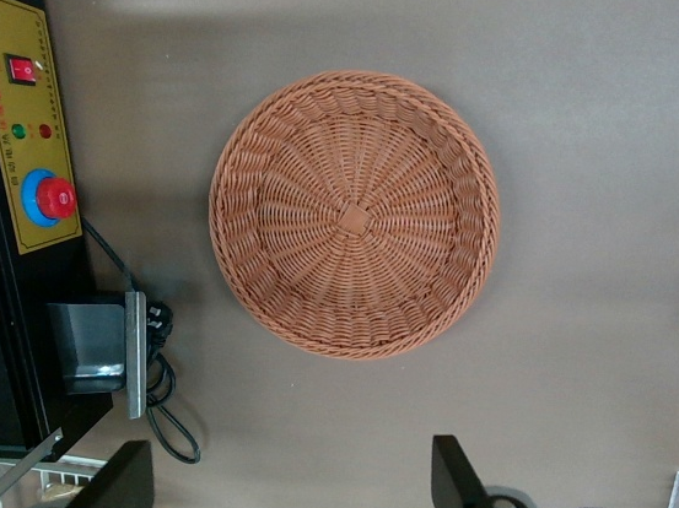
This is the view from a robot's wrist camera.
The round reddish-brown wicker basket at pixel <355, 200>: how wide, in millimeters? about 289mm
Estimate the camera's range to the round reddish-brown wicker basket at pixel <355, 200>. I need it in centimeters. about 51.0cm
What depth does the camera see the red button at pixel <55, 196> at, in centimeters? about 47.1cm
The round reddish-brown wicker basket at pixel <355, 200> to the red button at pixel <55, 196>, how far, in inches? about 11.8in
